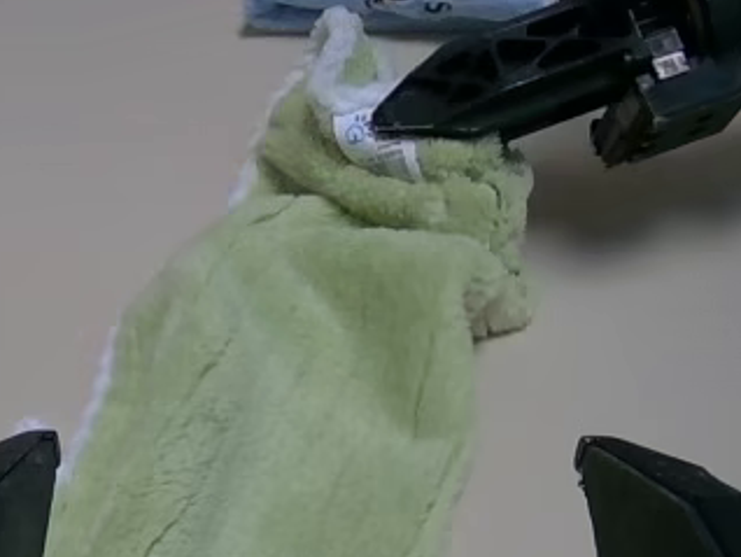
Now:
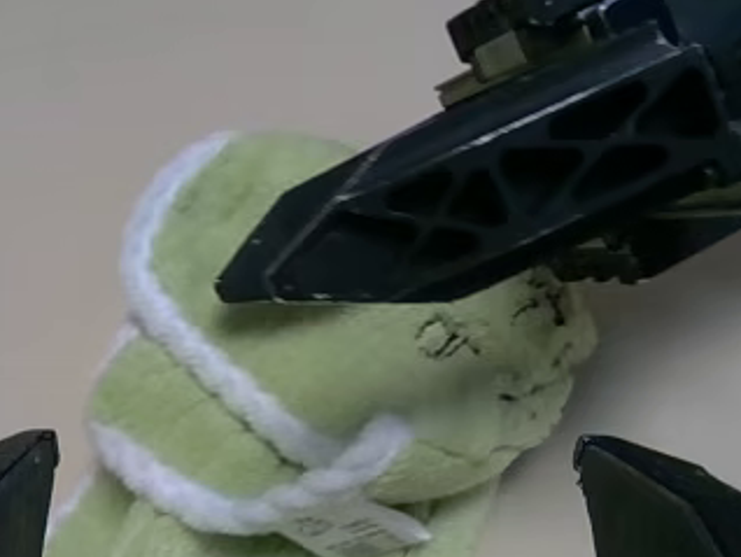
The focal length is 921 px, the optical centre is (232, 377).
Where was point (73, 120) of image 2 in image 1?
out of view
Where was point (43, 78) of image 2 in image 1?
out of view
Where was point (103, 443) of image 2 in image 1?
out of view
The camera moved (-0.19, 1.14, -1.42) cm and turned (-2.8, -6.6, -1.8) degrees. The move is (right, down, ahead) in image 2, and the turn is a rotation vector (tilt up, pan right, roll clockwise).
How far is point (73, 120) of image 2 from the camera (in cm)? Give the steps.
In image 1: out of view, so can't triangulate
Depth: about 44.7 cm
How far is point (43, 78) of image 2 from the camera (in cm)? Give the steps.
In image 1: out of view, so can't triangulate
Depth: about 49.1 cm
